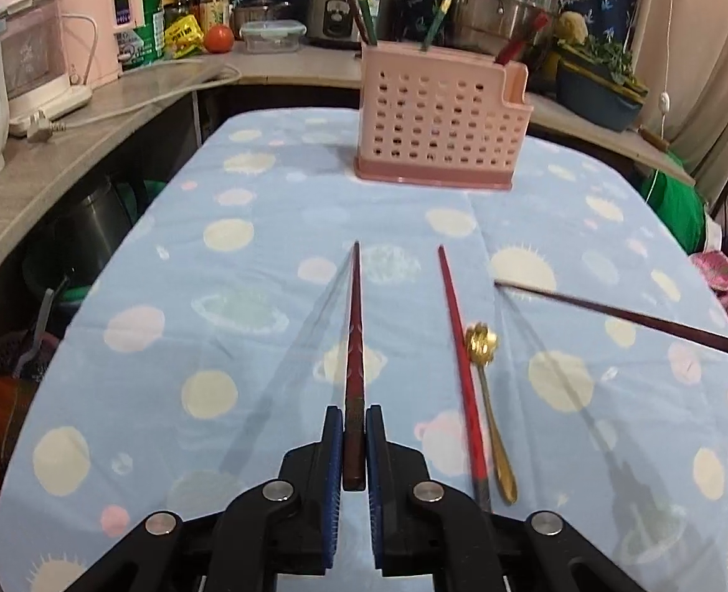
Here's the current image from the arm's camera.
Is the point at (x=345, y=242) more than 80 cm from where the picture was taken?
no
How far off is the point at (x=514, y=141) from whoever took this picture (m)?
approximately 0.383 m
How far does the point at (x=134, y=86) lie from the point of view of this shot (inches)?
approximately 18.5 in
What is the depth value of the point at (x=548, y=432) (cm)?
approximately 21.0 cm
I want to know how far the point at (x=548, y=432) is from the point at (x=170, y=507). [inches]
approximately 8.9 in
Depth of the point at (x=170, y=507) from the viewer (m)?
approximately 0.159 m
